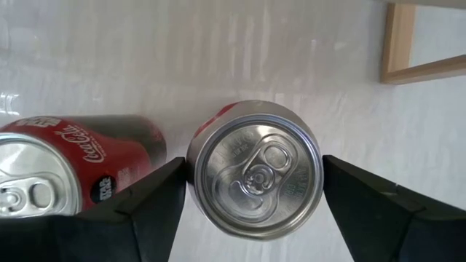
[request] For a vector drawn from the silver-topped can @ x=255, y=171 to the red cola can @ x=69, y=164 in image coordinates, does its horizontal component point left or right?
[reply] left
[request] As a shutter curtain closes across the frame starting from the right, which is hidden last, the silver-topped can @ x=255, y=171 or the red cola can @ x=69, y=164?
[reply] the red cola can
